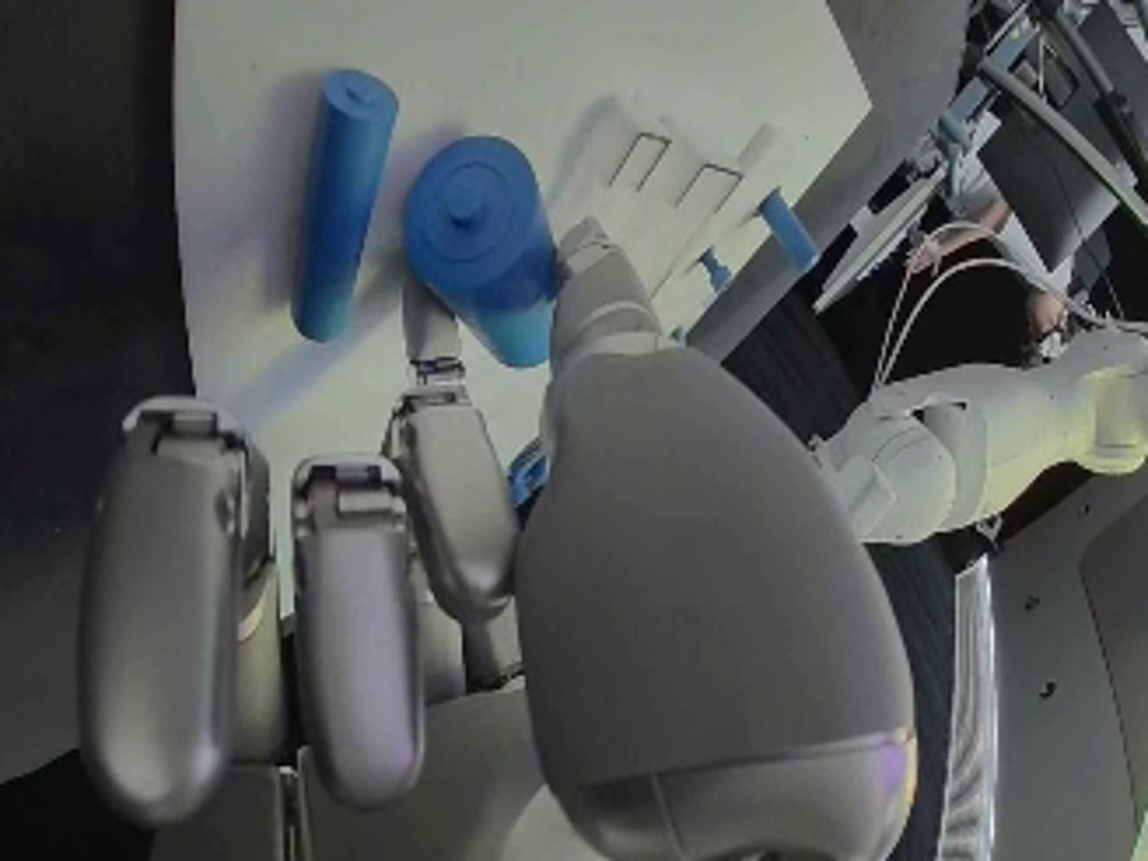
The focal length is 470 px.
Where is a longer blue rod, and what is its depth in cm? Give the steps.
Location: (341, 204)
Edge pixels: (323, 342), (362, 75)
Apparent size = sqrt((362 - 323)^2 + (342 - 75)^2) = 270 px
Real size ≈ 5.0 cm
Depth = focal length * real size / apparent size = 470 * 5.0 / 270 = 8.7 cm
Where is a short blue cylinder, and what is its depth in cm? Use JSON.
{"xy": [488, 236], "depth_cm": 10.2}
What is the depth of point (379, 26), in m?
0.073
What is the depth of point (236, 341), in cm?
10.5
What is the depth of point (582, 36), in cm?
10.3
